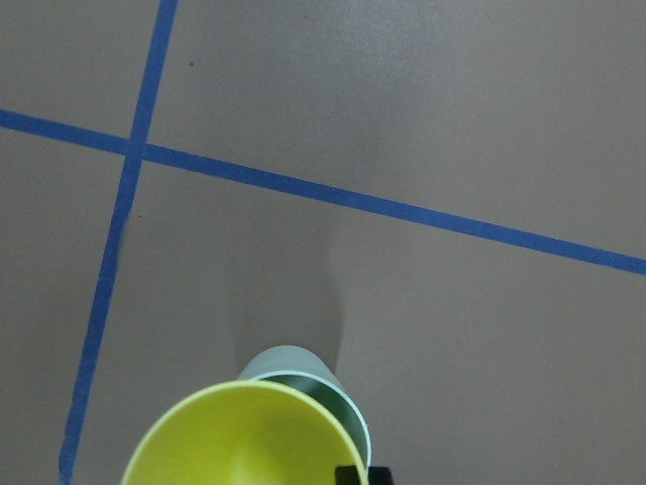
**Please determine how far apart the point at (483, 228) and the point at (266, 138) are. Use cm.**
I get 14.8 cm.

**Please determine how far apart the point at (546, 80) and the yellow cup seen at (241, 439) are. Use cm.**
I get 27.5 cm.

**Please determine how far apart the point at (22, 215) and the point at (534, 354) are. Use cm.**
I get 32.9 cm.

